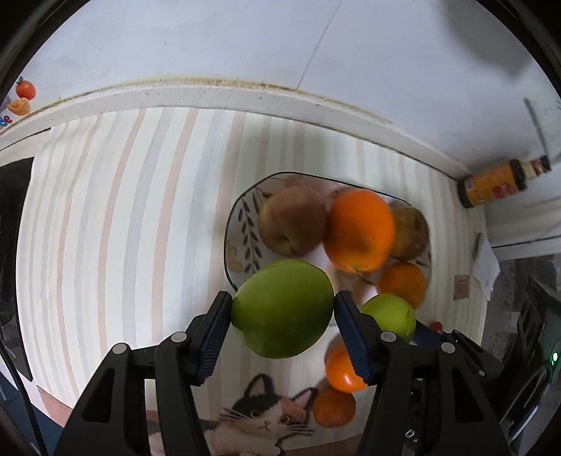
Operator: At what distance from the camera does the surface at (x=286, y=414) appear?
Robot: 204 mm
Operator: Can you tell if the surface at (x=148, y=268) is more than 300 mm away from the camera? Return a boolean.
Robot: False
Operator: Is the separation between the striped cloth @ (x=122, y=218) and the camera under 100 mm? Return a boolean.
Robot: False
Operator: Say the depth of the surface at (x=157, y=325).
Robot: 188 mm
